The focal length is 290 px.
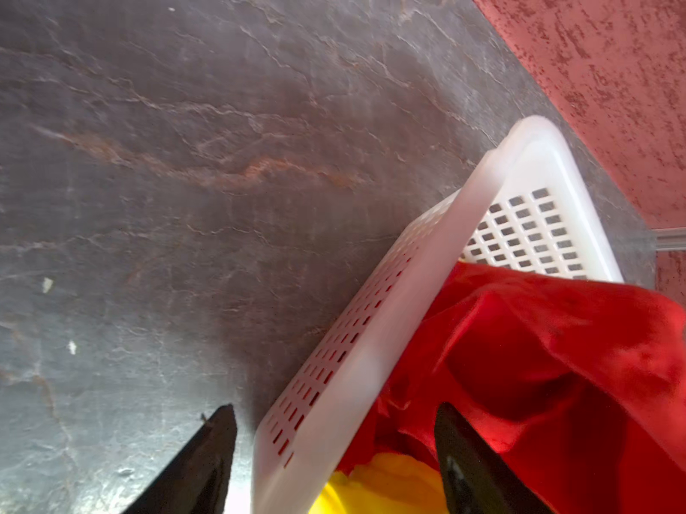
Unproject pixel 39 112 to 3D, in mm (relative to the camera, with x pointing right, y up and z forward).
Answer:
(-141, 63, 130)

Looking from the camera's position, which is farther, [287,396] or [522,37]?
[522,37]

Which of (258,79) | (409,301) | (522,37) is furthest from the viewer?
(522,37)

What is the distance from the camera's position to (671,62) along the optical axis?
0.346 m

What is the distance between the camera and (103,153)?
5.57 inches

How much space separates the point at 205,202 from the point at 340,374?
0.122 metres

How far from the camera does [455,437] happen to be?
81 millimetres

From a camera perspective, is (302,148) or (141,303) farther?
(302,148)

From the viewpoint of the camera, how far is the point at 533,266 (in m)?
0.228

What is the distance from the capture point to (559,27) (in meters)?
0.345

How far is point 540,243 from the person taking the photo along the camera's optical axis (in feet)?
0.671

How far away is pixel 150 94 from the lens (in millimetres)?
153

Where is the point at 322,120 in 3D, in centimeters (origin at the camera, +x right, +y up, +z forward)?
(-1.5, 9.3, 21.0)

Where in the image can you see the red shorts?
(551, 356)

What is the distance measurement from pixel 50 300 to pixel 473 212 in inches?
7.67

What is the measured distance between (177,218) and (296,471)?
0.131 m

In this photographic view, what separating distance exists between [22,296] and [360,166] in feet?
0.665

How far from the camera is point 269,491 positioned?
0.302 ft

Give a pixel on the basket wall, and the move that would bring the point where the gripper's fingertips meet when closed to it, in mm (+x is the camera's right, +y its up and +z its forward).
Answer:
(372, 339), offset (14, 22, 12)
